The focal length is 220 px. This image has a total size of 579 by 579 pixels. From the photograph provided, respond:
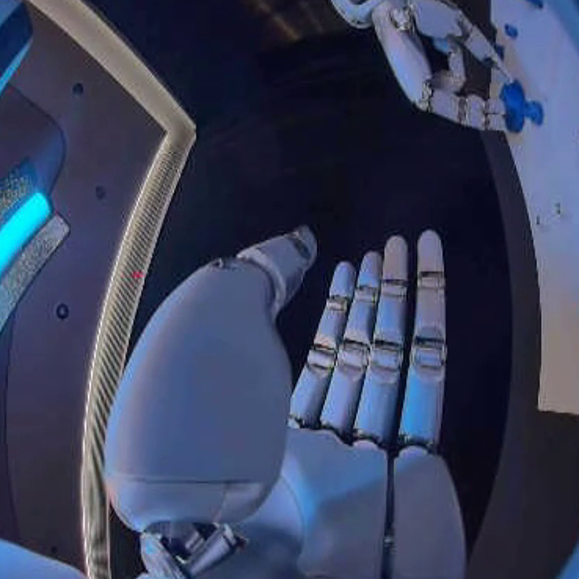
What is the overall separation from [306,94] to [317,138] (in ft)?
1.175

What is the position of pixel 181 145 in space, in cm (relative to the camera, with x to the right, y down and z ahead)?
(-82.7, -91.5, 138.9)

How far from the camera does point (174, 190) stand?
1337mm

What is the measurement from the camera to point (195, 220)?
108.5 centimetres

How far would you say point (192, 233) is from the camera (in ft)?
3.488

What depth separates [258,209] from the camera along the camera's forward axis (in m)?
0.893

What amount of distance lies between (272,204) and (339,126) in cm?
42.6

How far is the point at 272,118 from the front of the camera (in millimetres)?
1077

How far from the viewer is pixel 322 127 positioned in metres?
0.883

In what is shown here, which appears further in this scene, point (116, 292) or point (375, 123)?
point (116, 292)

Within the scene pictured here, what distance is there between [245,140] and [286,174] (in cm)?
44.5

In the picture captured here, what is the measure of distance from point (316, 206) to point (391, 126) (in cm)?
43.6

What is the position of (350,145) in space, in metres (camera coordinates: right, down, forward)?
(0.255, -0.475, 0.787)

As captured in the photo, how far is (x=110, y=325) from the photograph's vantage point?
3.170 feet

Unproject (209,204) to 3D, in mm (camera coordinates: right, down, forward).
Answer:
(-428, -372, 1070)

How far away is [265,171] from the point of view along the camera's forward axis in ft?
3.117

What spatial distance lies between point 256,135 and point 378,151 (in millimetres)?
692

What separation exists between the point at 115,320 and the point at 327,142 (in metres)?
1.369

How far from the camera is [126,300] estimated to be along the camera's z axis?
104.9 cm
